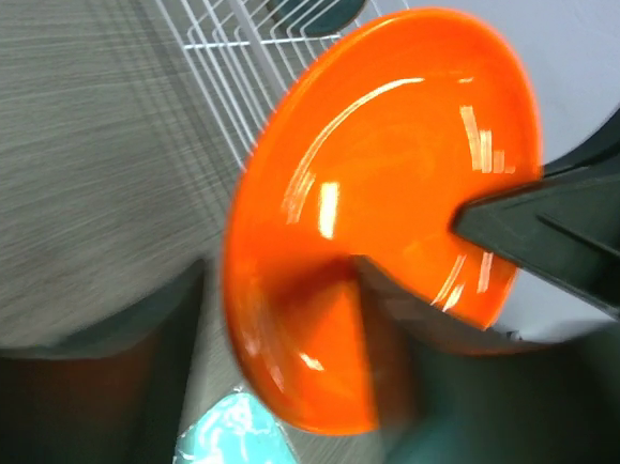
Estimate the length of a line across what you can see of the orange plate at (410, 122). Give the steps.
True span ≈ 14.3 cm
Edges: (324, 433), (433, 8)
Span in pixels = √((433 − 324)² + (433 − 8)²) = 439 px
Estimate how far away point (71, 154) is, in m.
0.299
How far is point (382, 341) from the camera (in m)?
0.093
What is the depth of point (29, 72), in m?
0.297
